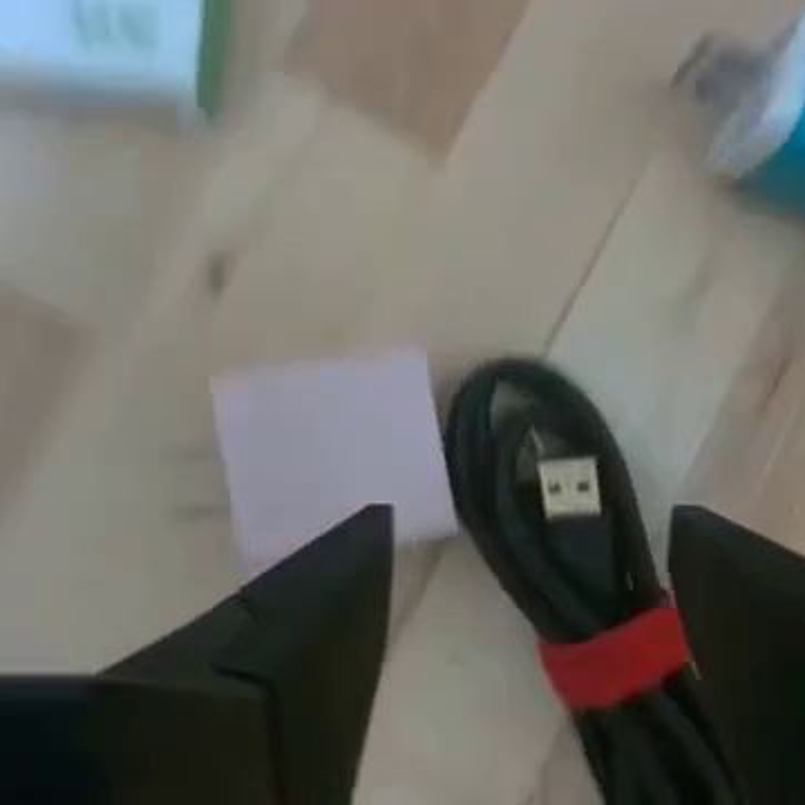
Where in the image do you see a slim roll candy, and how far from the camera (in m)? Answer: I'd need a view that shows the slim roll candy, and this one doesn't.
